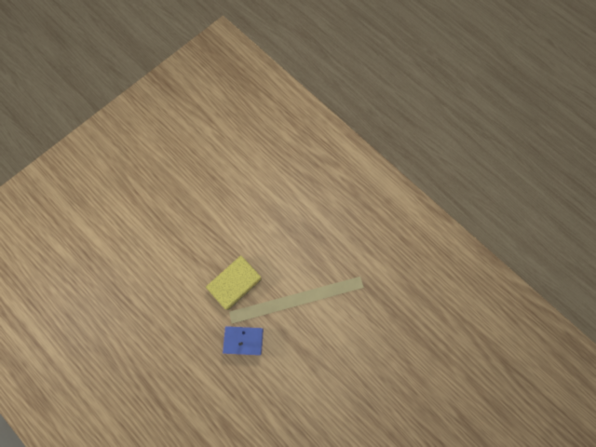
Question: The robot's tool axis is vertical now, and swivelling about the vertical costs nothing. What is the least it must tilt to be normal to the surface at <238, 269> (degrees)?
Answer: 0

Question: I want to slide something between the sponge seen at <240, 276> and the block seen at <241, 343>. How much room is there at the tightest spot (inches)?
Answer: 1.2

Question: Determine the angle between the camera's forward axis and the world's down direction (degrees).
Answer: 15

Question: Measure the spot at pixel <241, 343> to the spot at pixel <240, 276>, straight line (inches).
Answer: 4.9

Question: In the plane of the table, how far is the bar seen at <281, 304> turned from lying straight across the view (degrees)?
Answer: 15

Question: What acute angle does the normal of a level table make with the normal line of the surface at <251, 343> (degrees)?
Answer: 0

